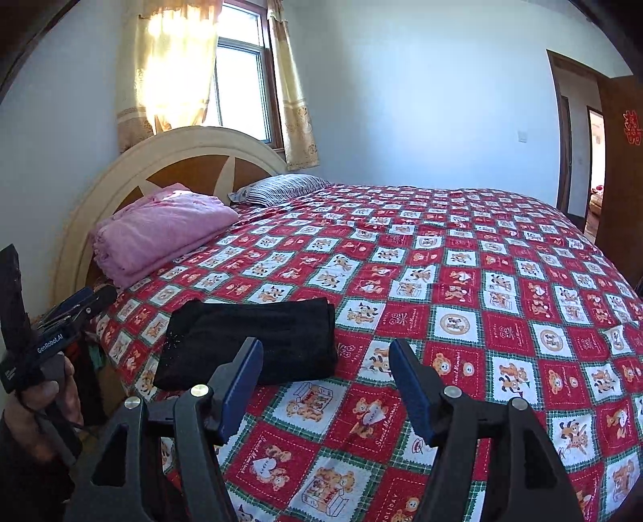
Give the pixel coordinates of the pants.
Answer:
(295, 340)

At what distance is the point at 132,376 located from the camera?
0.34m

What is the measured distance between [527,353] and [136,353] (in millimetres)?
713

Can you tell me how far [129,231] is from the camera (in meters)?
0.61

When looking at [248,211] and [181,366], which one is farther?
[248,211]

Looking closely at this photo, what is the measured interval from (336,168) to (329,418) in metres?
2.50

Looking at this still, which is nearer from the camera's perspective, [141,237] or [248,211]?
[141,237]

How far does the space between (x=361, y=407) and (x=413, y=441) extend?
78 millimetres

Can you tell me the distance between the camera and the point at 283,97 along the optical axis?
5.133 ft

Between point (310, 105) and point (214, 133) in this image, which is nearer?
point (214, 133)

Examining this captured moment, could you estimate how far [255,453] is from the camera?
22.6 centimetres

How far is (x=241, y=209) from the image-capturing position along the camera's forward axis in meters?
1.27

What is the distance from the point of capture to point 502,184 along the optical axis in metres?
1.71

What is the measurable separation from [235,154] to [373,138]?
1378 millimetres

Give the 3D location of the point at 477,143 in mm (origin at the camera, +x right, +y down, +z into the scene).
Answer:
(1361, -1178, 1652)

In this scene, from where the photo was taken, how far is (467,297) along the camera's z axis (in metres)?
0.41

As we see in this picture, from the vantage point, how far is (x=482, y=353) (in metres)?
0.29

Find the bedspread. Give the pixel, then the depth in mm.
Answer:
[462,281], 452 mm

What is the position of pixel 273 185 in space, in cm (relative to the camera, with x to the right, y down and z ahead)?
(-29.6, -52.8, 134.4)
